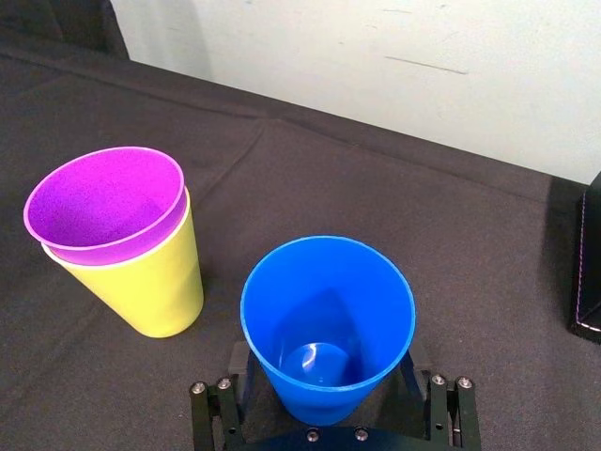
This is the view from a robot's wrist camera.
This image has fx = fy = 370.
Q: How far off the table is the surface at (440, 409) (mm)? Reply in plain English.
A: Its height is 69 millimeters.
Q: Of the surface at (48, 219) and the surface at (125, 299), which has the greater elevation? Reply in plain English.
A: The surface at (48, 219) is higher.
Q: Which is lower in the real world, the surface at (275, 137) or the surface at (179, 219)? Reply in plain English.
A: The surface at (275, 137) is lower.
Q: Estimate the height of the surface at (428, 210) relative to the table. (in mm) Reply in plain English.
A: It's 0 millimeters up.
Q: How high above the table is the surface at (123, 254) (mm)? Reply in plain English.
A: Its height is 86 millimeters.
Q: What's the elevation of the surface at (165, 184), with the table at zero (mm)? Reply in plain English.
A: Its height is 78 millimeters.
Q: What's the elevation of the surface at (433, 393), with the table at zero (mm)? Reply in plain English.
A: It's 67 millimeters up.
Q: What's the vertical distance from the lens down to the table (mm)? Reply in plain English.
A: It's 200 millimeters up.
